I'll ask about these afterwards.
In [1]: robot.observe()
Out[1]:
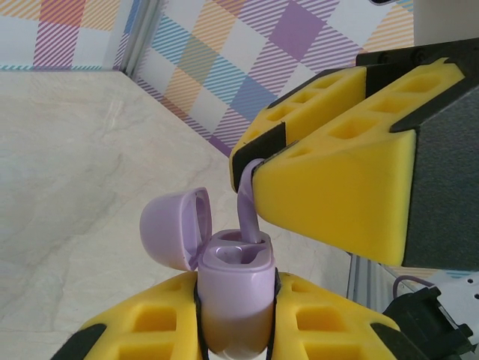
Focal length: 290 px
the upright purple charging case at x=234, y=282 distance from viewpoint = 6.7cm
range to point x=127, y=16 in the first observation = 69.7cm
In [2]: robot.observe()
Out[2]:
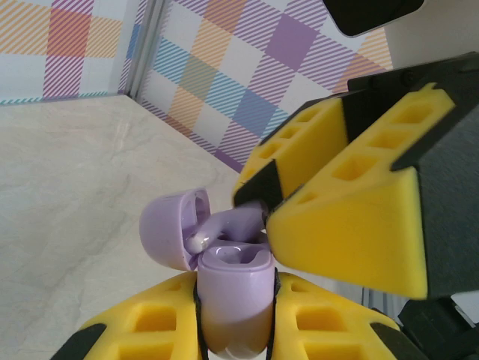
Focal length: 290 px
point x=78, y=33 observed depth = 59.8cm
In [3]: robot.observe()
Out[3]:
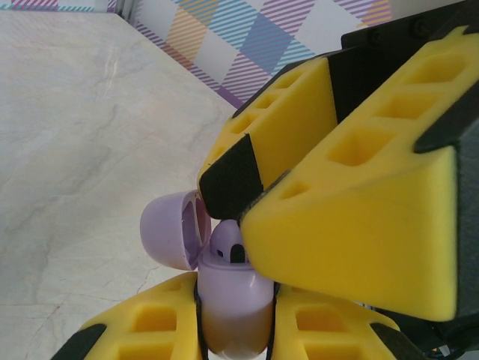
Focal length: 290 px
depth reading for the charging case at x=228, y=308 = 6.7cm
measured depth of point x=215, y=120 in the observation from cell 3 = 55.0cm
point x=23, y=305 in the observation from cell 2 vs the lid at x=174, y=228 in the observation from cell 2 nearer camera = the lid at x=174, y=228 in the observation from cell 2
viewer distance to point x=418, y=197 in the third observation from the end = 6.7cm
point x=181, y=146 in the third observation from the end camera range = 61.9cm
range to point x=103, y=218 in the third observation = 30.7cm
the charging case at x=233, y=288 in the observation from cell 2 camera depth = 6.7cm
